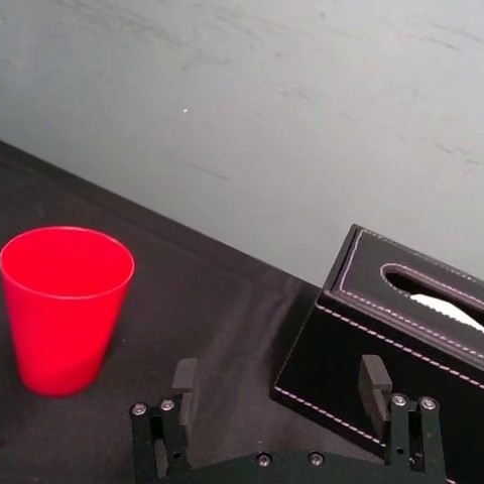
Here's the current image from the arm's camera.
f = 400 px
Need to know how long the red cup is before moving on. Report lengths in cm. 9.4
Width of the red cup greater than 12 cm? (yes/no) No.
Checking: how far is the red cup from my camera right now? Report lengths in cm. 18.2
